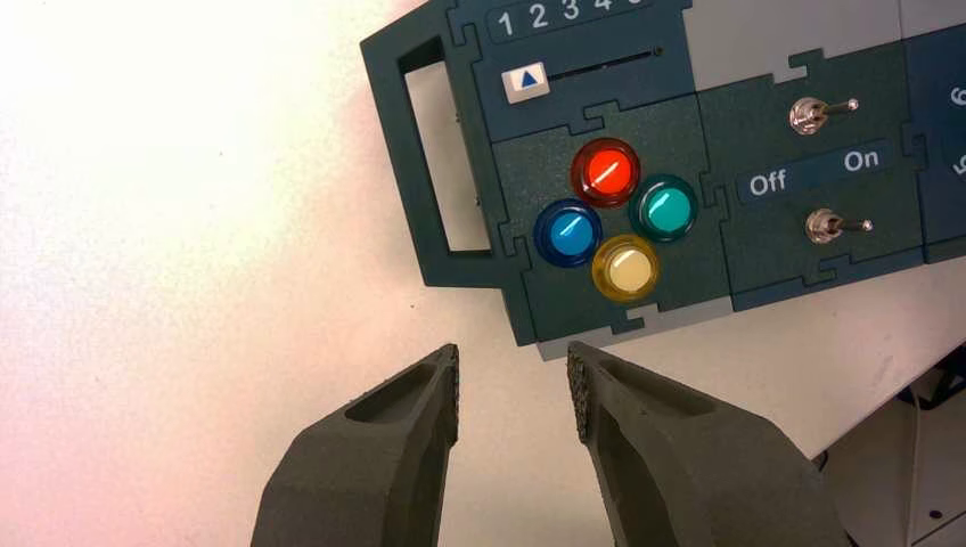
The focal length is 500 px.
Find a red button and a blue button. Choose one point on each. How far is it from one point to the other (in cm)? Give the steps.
Red button: pixel (605, 170), depth ≈ 22.4 cm
Blue button: pixel (572, 230), depth ≈ 22.8 cm
Offset across the image ≈ 3.1 cm
Depth offset = 22.8 - 22.4 = 0.4 cm
Total distance = √(offset across the image² + depth offset²) = √(3.1² + 0.4²) = 3.1 cm
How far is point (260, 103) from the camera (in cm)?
30.4
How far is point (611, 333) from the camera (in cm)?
24.5
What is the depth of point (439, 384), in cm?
10.6
